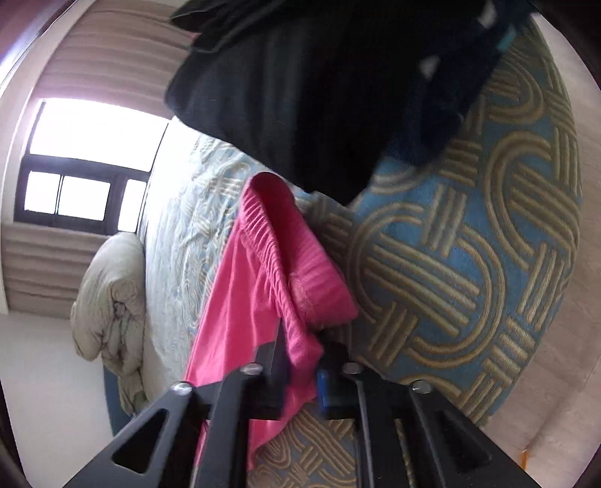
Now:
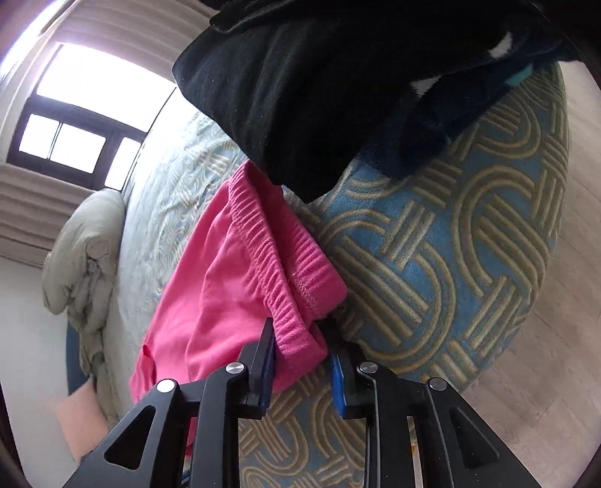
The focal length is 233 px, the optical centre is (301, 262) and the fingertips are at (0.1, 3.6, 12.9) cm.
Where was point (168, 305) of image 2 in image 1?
[206, 337]
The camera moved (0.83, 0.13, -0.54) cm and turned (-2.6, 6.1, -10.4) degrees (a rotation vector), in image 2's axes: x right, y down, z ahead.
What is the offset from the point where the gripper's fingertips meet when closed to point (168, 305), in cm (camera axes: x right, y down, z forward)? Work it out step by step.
Match in image 1: (206, 337)
Lens distortion: too large to triangulate
Depth by eye ~ 22.0 cm
Right of the camera ~ -14.4 cm
Down from the camera ~ 4.6 cm
Offset = (right, down, depth) - fingertips = (-14.4, 4.6, 22.0) - (0.1, 3.6, 12.9) = (-14.5, 1.0, 9.1) cm
Between the fingers? no
